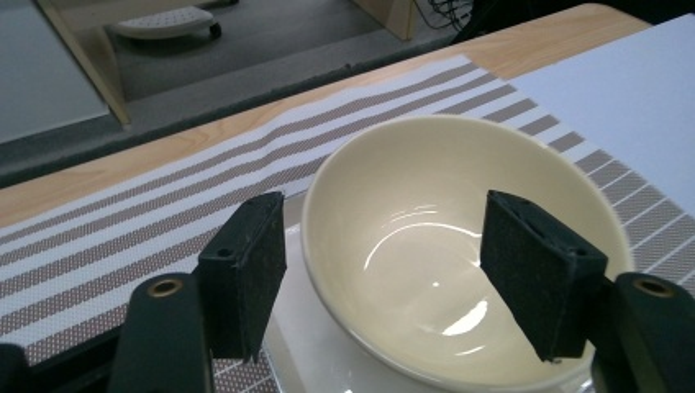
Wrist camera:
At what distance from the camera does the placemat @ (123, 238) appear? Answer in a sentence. The range from the camera to the placemat @ (123, 238) is 21.2 cm.
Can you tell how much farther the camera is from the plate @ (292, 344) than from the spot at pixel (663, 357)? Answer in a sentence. Compared with the spot at pixel (663, 357), the plate @ (292, 344) is farther from the lens by 12.3 cm.
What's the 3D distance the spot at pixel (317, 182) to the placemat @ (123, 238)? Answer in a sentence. The direct distance between the spot at pixel (317, 182) and the placemat @ (123, 238) works out to 14.1 cm.
